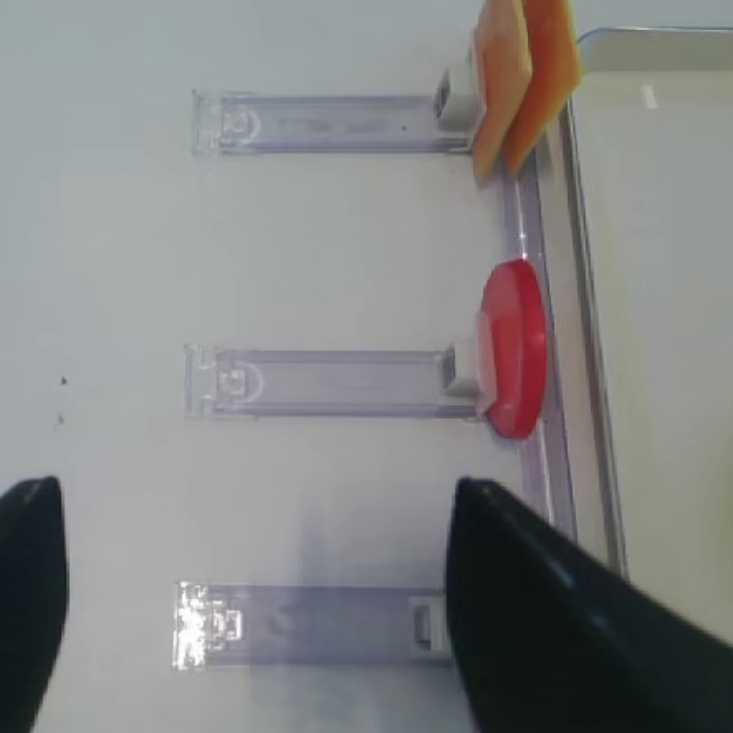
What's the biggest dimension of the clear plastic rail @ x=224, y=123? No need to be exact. 0.14 metres
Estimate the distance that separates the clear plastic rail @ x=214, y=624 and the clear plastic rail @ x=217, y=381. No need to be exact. 0.11 metres
